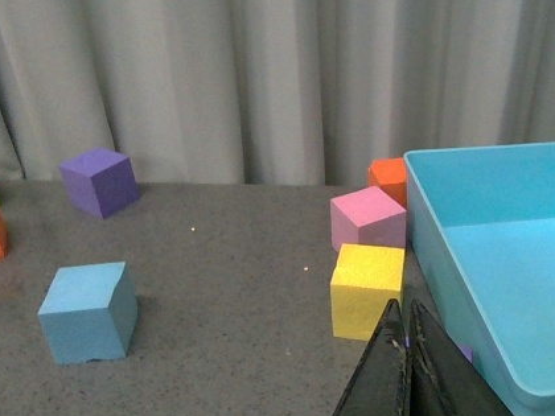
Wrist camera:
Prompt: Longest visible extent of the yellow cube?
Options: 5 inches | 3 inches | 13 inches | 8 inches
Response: 3 inches

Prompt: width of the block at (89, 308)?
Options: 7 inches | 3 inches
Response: 3 inches

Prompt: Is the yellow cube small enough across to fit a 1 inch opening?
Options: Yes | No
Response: No

